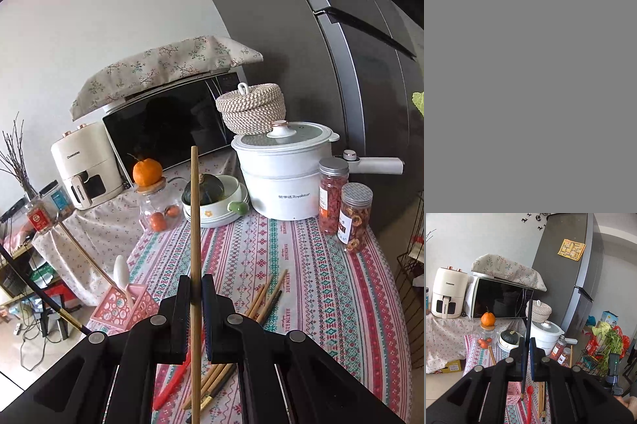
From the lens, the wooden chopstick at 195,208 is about 6.1 inches away.
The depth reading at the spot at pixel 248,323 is 2.8 inches.
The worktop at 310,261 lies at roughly 12.8 inches from the camera.
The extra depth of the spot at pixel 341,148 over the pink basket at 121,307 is 8.4 inches.
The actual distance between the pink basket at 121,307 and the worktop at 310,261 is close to 13.3 inches.
